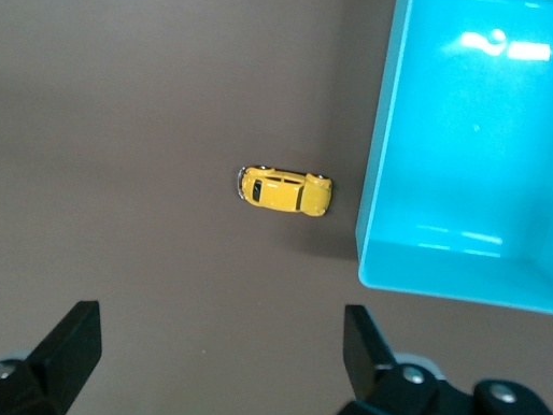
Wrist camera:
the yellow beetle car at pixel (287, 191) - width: 0.047 m
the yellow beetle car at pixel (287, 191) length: 0.110 m
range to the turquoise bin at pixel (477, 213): 0.490 m
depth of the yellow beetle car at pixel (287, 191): 0.476 m
